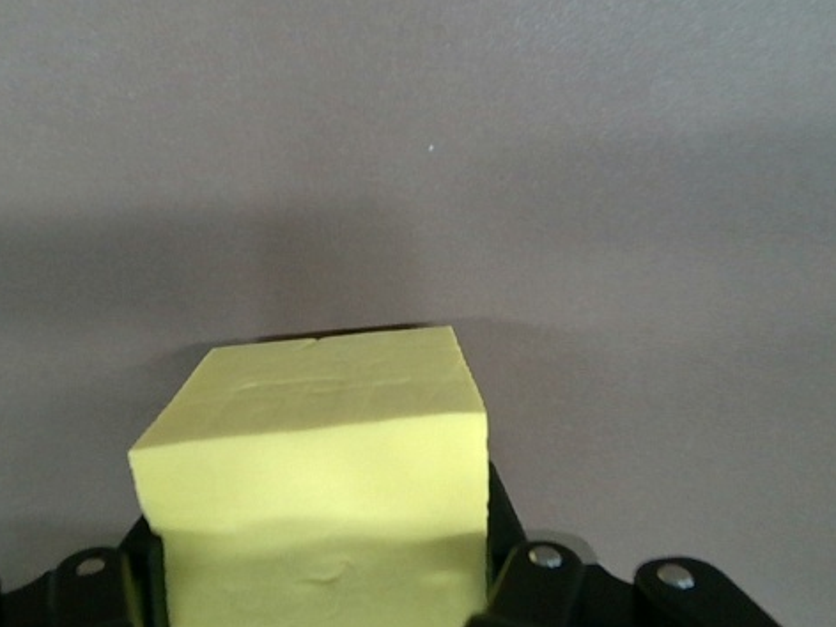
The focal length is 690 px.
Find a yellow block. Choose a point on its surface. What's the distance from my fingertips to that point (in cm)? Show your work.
Where the fingertips would meet: at (336, 489), depth ≈ 16.4 cm
Yellow block: at (312, 472), depth ≈ 11.5 cm
Forward = object depth - fingertip depth = 11.5 - 16.4 = -4.9 cm
Right of the fingertips ≈ -0.1 cm
Down from the fingertips ≈ -2.1 cm
Distance = √(forward² + right² + down²) = √((-4.9)² + (-0.1)² + (-2.1)²) = 5.3 cm
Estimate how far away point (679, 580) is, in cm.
10.3
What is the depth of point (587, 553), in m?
0.200
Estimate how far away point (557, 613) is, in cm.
9.6
